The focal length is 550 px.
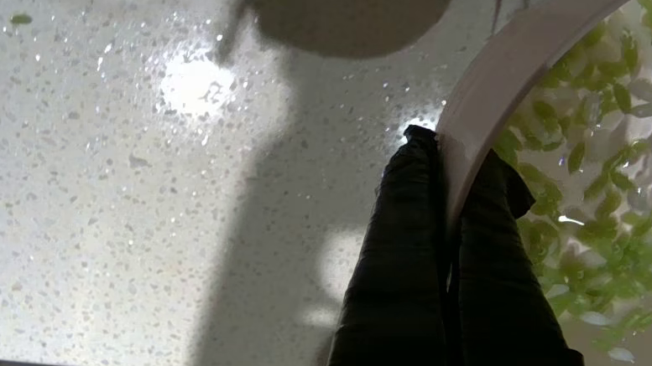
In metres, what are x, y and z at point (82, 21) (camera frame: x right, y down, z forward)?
(-0.106, -0.071, 0.255)

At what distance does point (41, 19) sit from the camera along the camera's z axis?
0.252 m

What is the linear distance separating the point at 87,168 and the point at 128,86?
0.047 meters

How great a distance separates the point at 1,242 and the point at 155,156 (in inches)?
3.47

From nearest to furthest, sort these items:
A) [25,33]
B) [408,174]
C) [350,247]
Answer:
1. [408,174]
2. [25,33]
3. [350,247]

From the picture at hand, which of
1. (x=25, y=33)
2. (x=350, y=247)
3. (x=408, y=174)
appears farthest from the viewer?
(x=350, y=247)

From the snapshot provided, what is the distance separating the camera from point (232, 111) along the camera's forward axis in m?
0.280

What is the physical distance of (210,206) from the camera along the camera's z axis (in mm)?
297

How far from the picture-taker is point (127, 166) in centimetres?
28.3

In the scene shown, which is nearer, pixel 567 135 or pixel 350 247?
pixel 567 135

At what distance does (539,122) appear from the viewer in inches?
5.37

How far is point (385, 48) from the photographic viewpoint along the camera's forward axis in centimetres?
27.7

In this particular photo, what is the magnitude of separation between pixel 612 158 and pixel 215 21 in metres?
0.190

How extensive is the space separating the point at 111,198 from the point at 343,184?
0.119 meters

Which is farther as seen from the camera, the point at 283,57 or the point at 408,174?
the point at 283,57

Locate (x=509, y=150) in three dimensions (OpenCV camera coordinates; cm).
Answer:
(4.8, -0.9, 13.8)

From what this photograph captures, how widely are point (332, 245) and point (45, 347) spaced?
16.7 cm

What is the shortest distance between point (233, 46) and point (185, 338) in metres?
0.171

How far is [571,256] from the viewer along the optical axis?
0.480ft

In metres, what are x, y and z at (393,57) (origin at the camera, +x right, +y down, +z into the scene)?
(0.036, -0.065, 0.280)

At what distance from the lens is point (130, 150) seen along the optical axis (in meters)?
0.280

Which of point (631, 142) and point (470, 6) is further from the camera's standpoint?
point (470, 6)

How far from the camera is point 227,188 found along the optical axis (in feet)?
0.968
